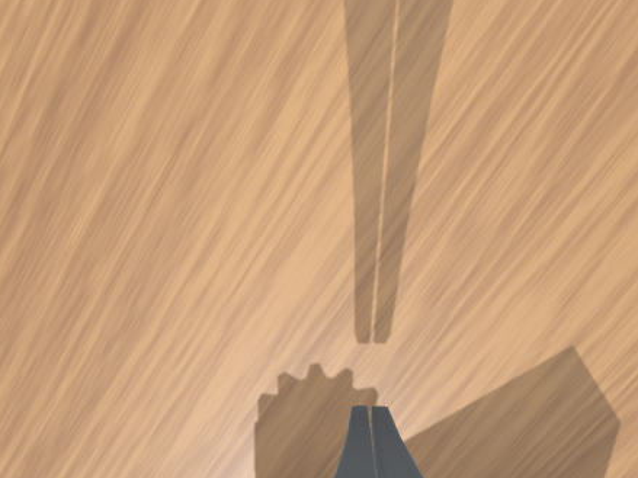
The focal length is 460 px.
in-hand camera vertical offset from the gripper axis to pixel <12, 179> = up by 6 centimeters
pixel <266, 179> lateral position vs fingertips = left by 3 centimeters
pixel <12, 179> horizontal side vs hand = left
